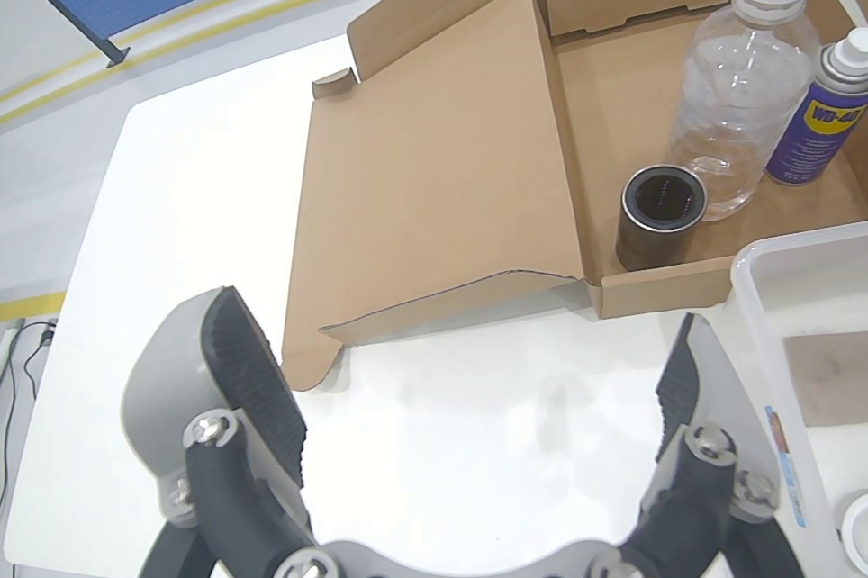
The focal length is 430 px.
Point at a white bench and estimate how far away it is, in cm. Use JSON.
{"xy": [438, 430], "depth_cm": 32.4}
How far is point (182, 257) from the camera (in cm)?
47.0
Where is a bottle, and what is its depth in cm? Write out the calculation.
Position in the image: (738, 105)
Edge pixels: (689, 48), (799, 106)
Span in the image = sqrt((799 - 689)^2 + (106 - 48)^2) = 124 px
Actual span ≈ 6.5 cm
Depth = focal length * actual span / span in the image = 430 * 6.5 / 124 = 22.5 cm
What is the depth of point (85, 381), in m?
0.44
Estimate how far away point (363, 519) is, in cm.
31.5
